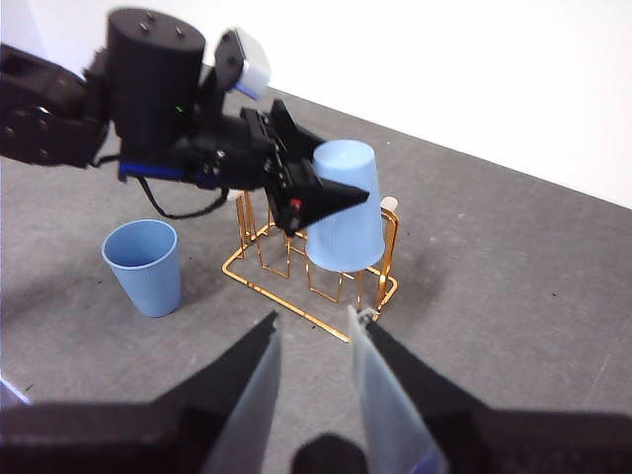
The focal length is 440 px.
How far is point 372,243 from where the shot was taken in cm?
43.7

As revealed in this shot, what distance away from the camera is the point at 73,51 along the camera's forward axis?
1.321m

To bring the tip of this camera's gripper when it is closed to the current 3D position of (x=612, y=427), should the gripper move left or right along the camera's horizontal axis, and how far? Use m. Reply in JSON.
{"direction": "right", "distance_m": 0.037}

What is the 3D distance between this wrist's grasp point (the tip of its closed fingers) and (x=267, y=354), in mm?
36

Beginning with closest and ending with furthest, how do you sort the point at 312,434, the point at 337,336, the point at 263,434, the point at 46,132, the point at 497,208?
the point at 263,434 < the point at 46,132 < the point at 312,434 < the point at 337,336 < the point at 497,208

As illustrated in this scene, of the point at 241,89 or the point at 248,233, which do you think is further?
the point at 248,233

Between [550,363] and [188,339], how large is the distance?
0.446 metres

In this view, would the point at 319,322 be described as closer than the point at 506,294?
Yes

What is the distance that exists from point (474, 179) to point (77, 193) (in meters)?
0.684

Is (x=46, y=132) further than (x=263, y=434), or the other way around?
(x=46, y=132)

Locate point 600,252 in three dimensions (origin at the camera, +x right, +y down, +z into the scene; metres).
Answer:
(0.430, 0.026, 0.695)

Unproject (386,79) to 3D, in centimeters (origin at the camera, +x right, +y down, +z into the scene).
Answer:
(12.3, -30.7, 87.8)

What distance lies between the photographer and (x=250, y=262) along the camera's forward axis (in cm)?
64.6

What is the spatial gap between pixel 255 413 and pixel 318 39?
3.005ft

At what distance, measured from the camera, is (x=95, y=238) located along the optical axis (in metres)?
0.661

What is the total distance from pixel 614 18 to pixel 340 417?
66.3 centimetres

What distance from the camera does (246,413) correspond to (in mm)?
86

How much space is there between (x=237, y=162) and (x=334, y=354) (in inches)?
11.47

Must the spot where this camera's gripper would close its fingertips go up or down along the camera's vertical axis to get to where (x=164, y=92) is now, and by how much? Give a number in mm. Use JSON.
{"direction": "up", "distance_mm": 123}

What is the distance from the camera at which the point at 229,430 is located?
0.249 feet

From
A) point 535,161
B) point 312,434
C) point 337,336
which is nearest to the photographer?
point 312,434

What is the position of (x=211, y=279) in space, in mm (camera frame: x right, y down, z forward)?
(-156, 62, 618)

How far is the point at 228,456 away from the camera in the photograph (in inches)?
3.02

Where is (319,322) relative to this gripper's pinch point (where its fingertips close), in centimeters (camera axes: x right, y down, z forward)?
(-0.6, 8.7, 44.3)

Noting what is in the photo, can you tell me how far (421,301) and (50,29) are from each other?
4.479 feet

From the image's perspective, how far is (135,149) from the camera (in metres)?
0.331

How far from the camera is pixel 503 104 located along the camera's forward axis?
0.791 m
